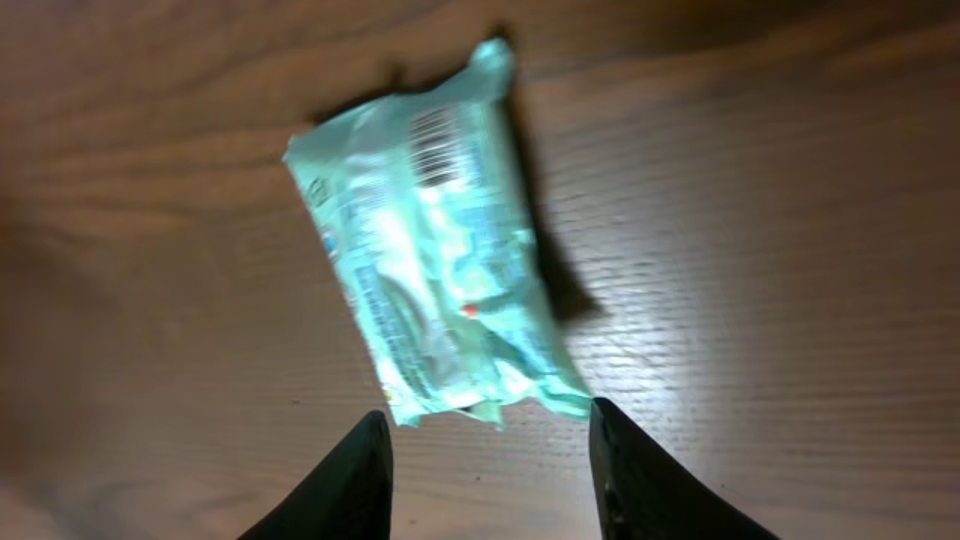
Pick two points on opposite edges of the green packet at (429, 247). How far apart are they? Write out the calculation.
Actual size: about 11.3 cm
Edges: (395, 94), (467, 413)
Size in the image = sqrt((467 - 395)^2 + (413 - 94)^2) = 327 px
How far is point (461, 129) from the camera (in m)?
0.141
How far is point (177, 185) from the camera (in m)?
0.219
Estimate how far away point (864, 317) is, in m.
0.152
